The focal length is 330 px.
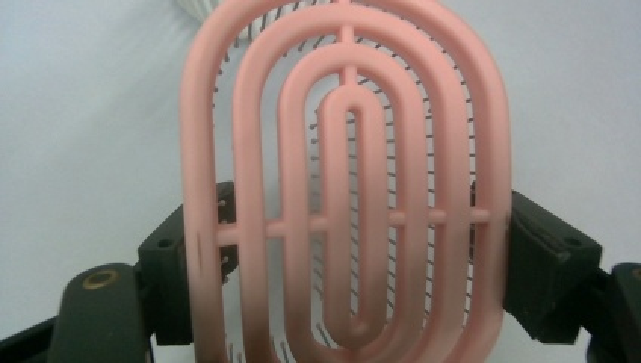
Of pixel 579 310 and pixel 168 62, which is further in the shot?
pixel 168 62

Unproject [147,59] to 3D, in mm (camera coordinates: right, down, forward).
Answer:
(-85, -60, 161)

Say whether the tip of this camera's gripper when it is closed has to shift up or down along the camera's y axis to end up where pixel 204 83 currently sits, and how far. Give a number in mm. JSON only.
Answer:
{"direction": "up", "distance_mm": 25}

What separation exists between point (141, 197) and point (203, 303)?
103 millimetres

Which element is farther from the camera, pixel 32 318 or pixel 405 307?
pixel 32 318

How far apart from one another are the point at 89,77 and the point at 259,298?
0.15 m

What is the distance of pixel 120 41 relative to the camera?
0.16 meters

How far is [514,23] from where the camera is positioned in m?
0.19

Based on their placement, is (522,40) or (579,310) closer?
(579,310)

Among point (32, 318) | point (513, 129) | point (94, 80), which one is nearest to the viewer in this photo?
point (32, 318)

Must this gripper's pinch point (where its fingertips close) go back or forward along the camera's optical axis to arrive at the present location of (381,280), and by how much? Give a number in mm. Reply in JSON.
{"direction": "back", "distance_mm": 42}

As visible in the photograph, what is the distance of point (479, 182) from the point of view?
70mm

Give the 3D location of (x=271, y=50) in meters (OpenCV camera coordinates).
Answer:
(-0.010, -0.026, 0.066)

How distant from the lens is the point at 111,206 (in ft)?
0.47

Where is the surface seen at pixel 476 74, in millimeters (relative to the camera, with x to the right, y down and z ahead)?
(34, -23, 70)

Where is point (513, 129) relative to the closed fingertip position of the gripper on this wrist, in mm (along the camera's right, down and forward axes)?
(95, -35, 65)

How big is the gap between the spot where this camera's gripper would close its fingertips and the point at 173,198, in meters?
0.09

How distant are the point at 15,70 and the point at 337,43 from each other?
169 millimetres

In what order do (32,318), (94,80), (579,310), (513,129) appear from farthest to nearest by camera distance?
(513,129)
(94,80)
(32,318)
(579,310)

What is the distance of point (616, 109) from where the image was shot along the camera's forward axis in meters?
0.19

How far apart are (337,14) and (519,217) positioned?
59 mm

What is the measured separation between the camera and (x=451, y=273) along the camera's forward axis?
70 millimetres

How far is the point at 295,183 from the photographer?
65 mm

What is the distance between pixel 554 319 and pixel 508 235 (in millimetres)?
18

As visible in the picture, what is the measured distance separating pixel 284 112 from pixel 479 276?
2.19 inches

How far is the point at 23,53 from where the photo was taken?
0.506 ft

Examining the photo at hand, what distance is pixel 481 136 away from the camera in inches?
2.74
